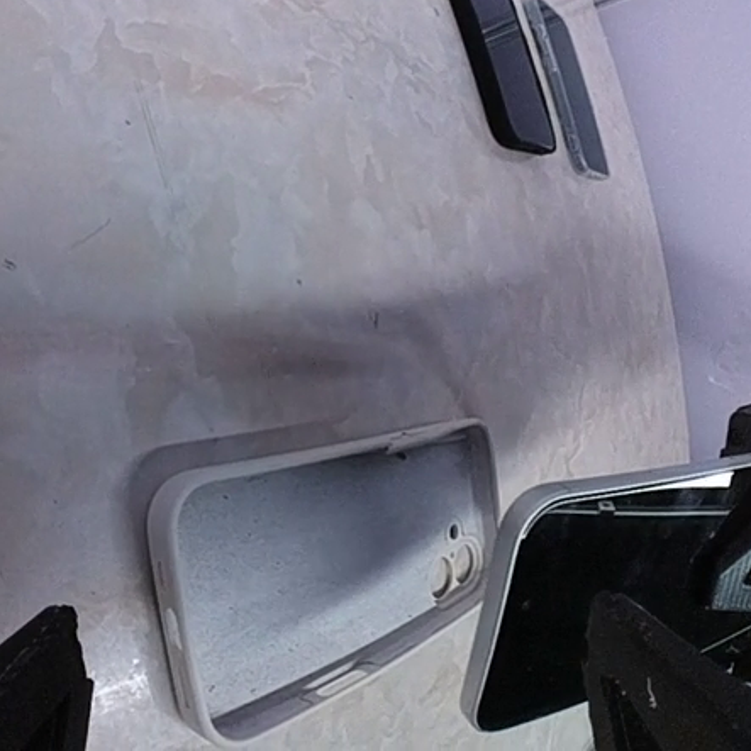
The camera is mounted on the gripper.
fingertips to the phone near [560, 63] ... 17.5 inches.
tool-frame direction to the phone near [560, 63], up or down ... Up.
